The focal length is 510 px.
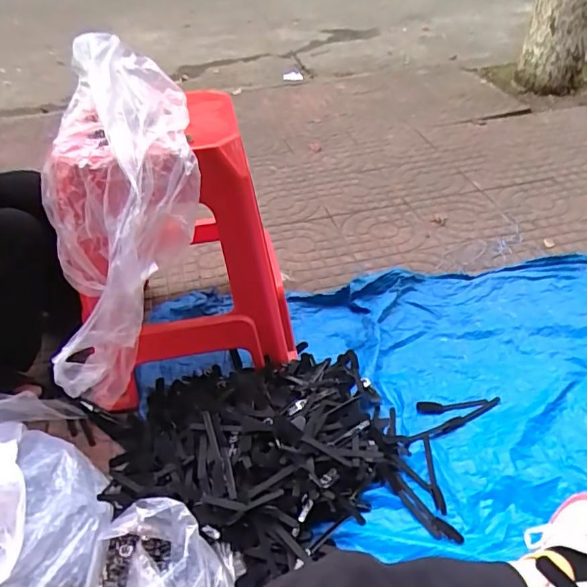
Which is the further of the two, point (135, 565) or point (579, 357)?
point (579, 357)

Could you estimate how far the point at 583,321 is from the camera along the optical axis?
1.196 m

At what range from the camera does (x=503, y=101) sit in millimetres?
2443

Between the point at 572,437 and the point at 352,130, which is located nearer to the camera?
the point at 572,437

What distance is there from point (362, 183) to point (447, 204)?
0.316 meters

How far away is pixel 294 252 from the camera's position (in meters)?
1.465

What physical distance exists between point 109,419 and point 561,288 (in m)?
1.107

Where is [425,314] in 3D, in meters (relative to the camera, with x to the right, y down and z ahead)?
(0.316, 0.050, 1.225)

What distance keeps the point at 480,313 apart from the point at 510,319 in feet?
0.228

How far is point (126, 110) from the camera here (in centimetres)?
83.0

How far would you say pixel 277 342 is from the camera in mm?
1047

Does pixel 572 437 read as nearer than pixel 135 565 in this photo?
No

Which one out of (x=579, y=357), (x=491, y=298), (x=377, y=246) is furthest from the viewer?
(x=377, y=246)

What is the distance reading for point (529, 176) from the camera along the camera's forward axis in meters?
1.890

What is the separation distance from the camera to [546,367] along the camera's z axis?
1077 mm

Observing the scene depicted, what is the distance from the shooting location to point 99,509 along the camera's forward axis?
2.679ft

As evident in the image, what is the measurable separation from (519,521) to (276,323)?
0.545 metres

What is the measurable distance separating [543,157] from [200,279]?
143.6 centimetres

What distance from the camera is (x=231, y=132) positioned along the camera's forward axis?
848 millimetres

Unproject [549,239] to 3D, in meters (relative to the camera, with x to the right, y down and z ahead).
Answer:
(0.746, -0.157, 1.500)

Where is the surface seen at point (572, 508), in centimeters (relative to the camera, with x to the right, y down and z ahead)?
(42.1, 32.4, 77.5)

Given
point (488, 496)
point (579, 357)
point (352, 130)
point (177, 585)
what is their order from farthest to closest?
point (352, 130) → point (579, 357) → point (488, 496) → point (177, 585)
